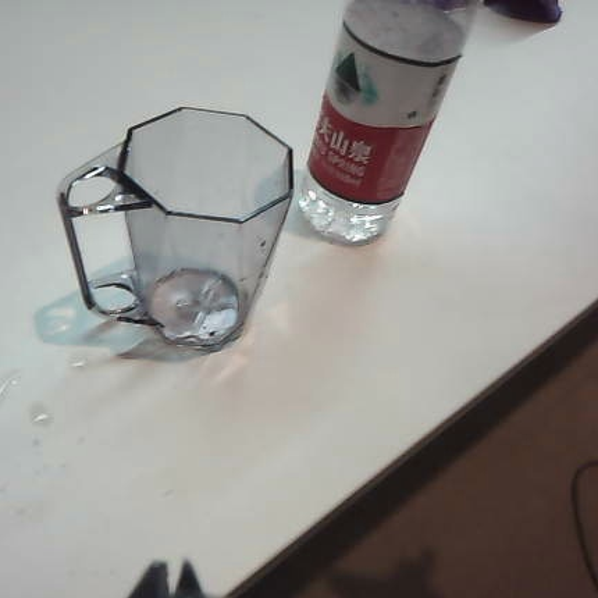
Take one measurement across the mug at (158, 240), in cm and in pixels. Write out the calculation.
Physical size ~ 11.3 cm
Endpoints: (133, 321), (202, 108)
Size in the image = sqrt((202 - 133)**2 + (321 - 108)**2) = 224 px
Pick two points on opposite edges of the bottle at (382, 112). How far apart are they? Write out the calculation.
Physical size ~ 6.1 cm
Endpoints: (325, 93), (430, 129)
Size in the image = sqrt((430 - 325)**2 + (129 - 93)**2) = 111 px
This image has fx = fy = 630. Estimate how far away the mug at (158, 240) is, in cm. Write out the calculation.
Depth = focal length * physical size / size in the image = 630 * 11.3 / 224 = 31.8 cm
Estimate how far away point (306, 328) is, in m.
0.36
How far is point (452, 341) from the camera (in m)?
0.37
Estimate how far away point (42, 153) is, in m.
0.43
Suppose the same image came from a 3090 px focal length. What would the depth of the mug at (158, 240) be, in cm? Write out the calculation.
Depth = focal length * physical size / size in the image = 3090 * 11.3 / 224 = 155.9 cm
